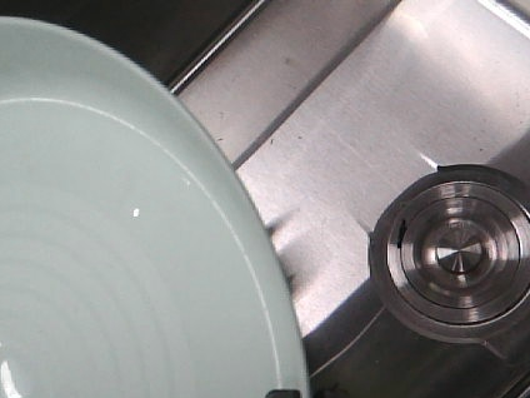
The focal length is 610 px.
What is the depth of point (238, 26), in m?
0.494
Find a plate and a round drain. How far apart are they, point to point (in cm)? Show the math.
Plate: at (105, 334), depth ≈ 15.3 cm
Round drain: at (461, 250), depth ≈ 46.8 cm
Gap in the image plane ≈ 17.0 cm
Depth gap = 46.8 - 15.3 = 31.5 cm
Total distance = √(gap in the image plane² + depth gap²) = √(17.0² + 31.5²) = 35.8 cm
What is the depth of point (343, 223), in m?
0.481
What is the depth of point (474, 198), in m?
0.468
